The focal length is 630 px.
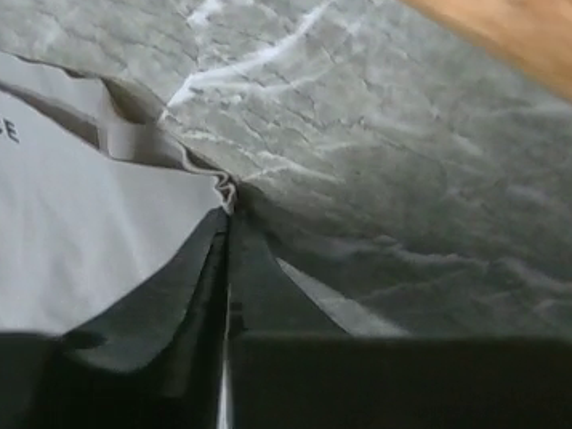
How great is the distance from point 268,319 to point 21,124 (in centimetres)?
13.3

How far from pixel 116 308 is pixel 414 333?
73mm

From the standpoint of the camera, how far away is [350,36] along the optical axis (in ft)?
0.354

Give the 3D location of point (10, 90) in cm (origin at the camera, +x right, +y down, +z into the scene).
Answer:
(-8.2, -3.7, 18.0)

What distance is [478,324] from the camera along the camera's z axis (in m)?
0.128

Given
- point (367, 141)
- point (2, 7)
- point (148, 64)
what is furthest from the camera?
point (2, 7)

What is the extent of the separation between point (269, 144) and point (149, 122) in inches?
1.43

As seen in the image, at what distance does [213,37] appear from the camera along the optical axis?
12.5 centimetres

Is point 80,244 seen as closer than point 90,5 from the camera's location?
No

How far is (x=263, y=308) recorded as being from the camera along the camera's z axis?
0.295 ft

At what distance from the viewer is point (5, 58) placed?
0.566 ft

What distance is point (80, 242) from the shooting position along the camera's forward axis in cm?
20.3

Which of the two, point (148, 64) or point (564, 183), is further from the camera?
point (148, 64)

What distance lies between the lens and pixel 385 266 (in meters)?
0.134

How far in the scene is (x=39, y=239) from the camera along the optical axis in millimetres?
216

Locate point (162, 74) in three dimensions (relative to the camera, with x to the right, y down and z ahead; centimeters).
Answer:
(-2.8, -3.2, 14.0)

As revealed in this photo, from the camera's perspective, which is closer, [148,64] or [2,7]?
[148,64]

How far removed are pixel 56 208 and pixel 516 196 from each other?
146 mm

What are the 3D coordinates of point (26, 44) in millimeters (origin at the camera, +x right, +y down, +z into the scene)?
(-71, -46, 164)

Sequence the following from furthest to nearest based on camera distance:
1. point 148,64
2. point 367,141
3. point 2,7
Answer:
1. point 2,7
2. point 148,64
3. point 367,141

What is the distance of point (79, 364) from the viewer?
39 millimetres

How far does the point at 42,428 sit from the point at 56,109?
153mm

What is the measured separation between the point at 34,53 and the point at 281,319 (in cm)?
11.9
